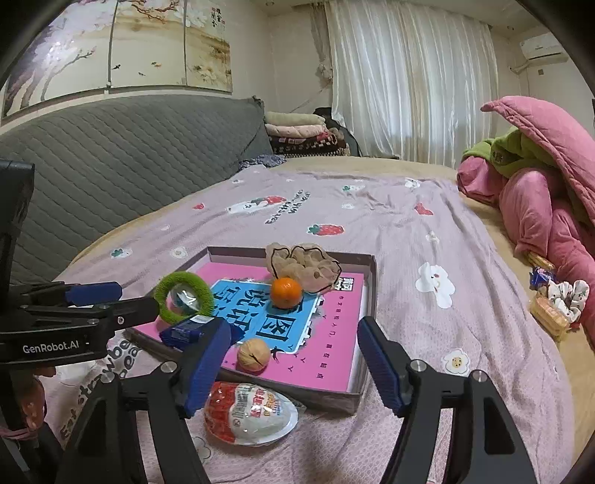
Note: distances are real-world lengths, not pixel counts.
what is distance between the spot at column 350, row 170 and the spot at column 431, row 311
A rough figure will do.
about 0.96 m

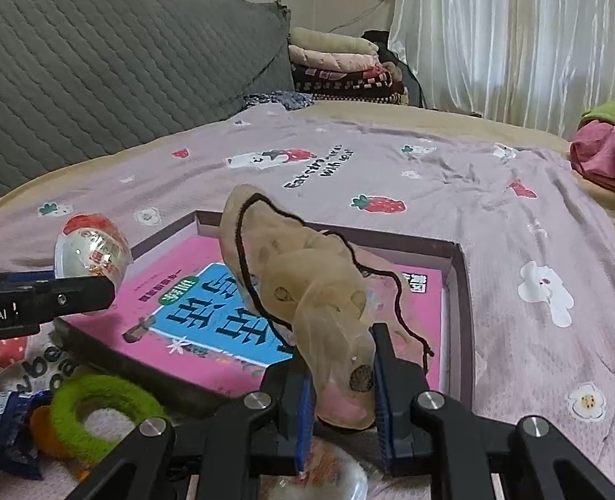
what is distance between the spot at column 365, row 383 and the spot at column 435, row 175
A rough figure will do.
about 0.57 m

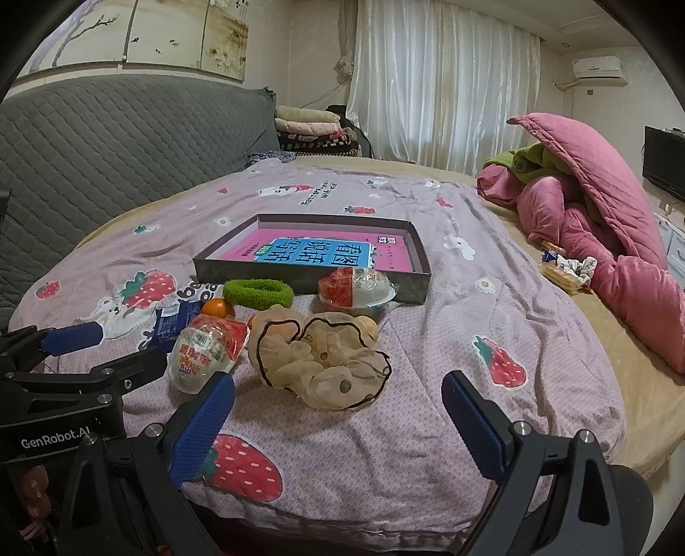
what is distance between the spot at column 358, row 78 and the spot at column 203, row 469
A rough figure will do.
about 3.11 m

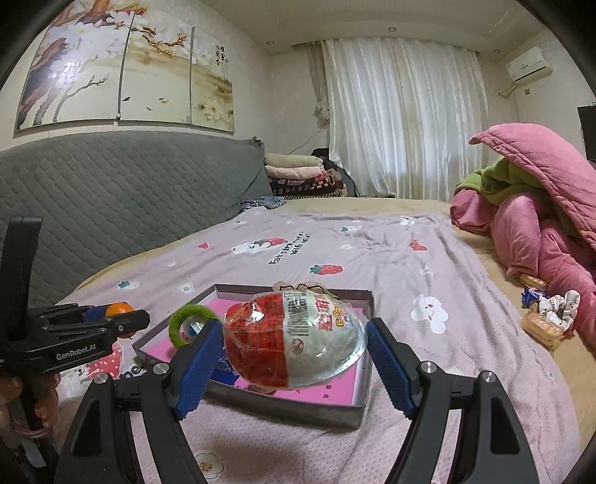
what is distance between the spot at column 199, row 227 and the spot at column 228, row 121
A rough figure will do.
about 1.20 m

